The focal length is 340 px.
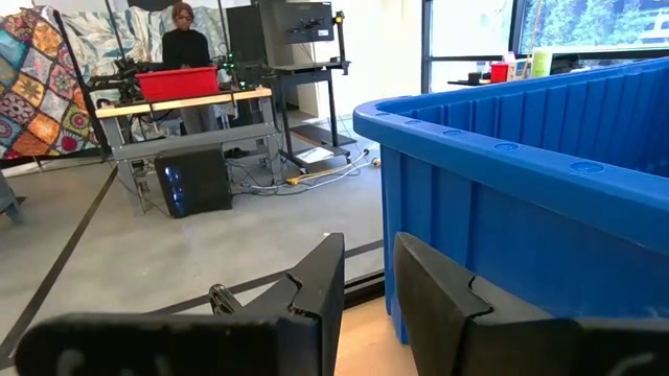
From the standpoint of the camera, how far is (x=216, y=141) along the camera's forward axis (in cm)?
262.3

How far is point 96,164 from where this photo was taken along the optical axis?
3.925m

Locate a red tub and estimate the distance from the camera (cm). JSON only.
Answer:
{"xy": [176, 80], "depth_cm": 239.9}

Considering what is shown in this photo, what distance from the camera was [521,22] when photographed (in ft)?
11.841

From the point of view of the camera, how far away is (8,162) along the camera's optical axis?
12.484 feet

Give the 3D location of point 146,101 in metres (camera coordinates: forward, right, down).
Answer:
(2.354, -1.337, -0.630)

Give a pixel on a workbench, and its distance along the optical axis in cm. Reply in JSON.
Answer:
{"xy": [188, 102], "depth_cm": 239.4}

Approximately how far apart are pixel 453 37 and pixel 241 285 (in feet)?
14.209

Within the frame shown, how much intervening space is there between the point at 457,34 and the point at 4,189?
4.956 metres

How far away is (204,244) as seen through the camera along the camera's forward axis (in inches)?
83.10

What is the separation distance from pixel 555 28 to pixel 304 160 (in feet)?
9.344

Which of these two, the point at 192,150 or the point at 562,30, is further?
the point at 562,30

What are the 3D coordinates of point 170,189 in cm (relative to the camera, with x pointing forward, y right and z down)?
(243.7, -120.6, -1.5)

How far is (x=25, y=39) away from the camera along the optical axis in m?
3.570

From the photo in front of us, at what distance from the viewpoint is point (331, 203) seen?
2559 mm

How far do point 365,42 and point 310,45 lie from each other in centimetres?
214.5

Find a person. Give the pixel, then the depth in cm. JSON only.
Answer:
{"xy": [187, 30], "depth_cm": 283.8}

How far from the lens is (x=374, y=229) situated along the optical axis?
7.121 ft

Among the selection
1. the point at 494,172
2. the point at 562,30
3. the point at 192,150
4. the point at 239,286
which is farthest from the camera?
the point at 562,30

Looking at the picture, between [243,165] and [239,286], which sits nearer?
[239,286]
